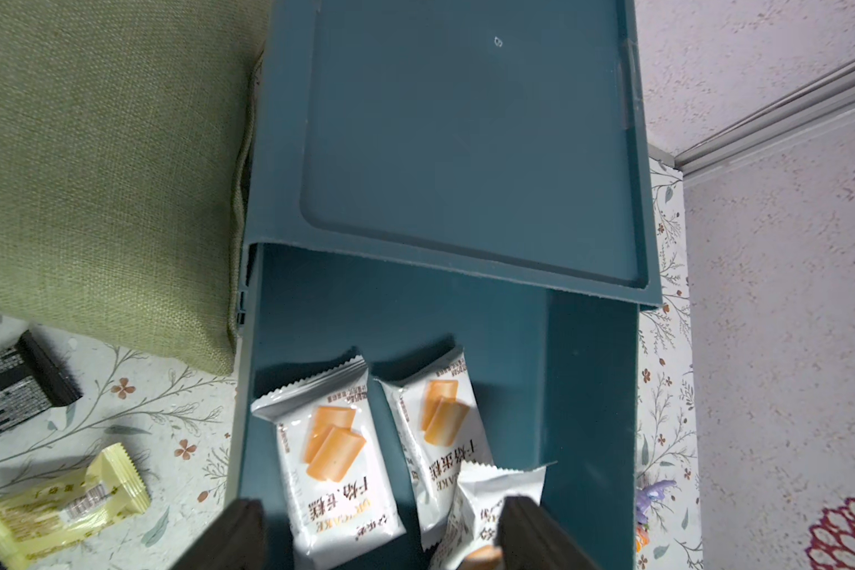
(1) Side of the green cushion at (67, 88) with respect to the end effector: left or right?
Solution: left
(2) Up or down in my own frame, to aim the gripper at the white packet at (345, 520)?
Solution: down
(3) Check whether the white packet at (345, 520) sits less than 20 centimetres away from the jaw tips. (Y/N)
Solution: Y
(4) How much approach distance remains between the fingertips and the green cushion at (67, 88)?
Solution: 14.7 centimetres
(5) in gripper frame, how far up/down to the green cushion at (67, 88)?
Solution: 9.5 centimetres up
